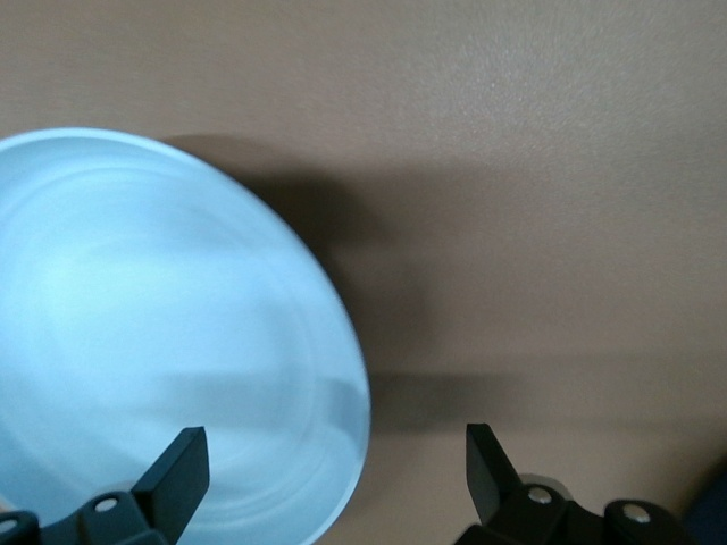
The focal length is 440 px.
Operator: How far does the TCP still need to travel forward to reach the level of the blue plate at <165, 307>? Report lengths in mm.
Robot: approx. 29 millimetres
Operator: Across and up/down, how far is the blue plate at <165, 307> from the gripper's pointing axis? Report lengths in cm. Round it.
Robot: left 7 centimetres and up 4 centimetres
